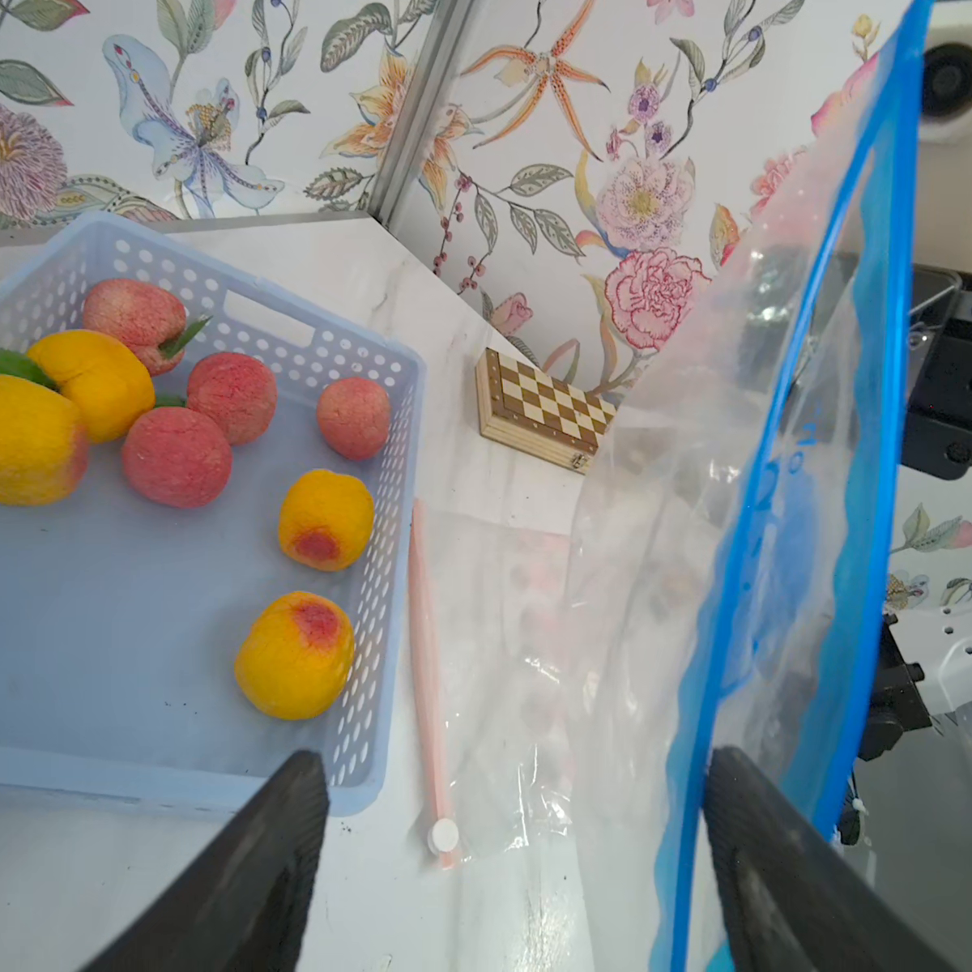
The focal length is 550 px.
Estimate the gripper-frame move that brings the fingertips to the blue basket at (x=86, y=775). 15.4 centimeters left / 9.0 centimeters down / 6.6 centimeters forward
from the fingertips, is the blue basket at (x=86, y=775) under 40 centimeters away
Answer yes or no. yes
